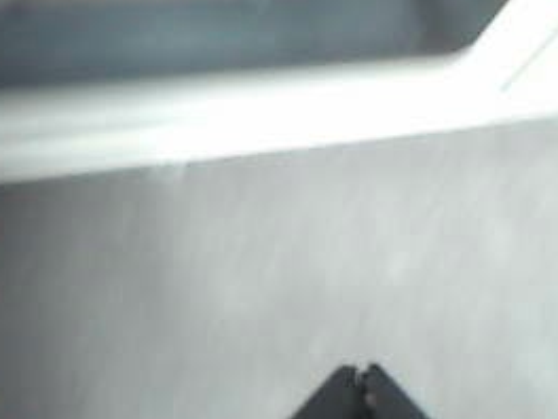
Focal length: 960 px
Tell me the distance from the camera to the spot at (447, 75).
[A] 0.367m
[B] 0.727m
[A] 0.367m
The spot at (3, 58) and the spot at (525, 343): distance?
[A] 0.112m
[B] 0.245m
[B] 0.245m
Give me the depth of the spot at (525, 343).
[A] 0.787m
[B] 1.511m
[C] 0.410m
[C] 0.410m
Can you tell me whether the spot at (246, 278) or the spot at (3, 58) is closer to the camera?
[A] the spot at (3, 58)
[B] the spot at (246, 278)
[A] the spot at (3, 58)
